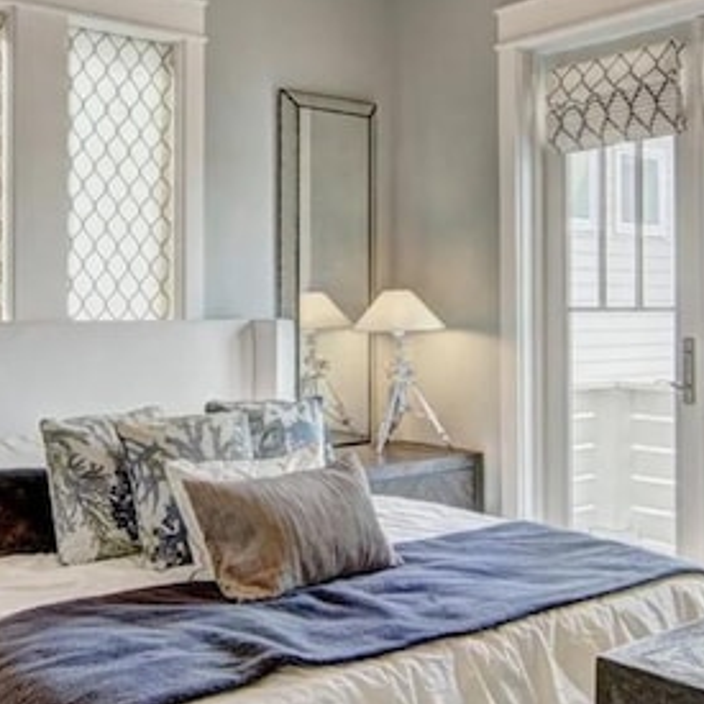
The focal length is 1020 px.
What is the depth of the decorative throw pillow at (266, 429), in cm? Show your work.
Endpoints: (205, 411), (322, 410)
True span ~ 37.1 cm
Span in pixels = sqrt((322 - 205)**2 + (411 - 410)**2) = 117 px
Distance = focal length * true span / span in pixels = 1020 * 37.1 / 117 = 323.4 cm
